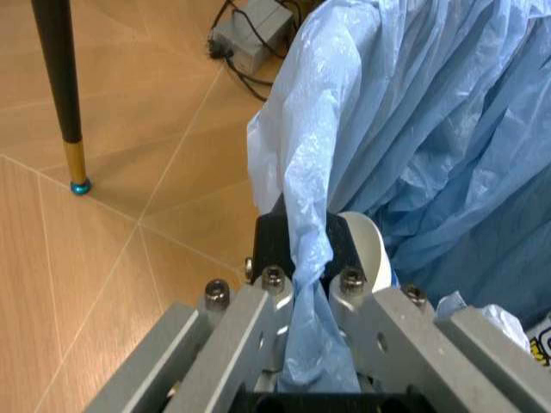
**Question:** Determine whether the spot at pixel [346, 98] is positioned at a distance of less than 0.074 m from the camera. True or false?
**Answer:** false

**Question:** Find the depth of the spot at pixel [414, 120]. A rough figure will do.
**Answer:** around 0.17 m

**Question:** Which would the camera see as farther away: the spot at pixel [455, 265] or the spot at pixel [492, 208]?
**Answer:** the spot at pixel [455, 265]

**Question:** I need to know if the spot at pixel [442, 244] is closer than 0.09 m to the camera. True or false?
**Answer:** false

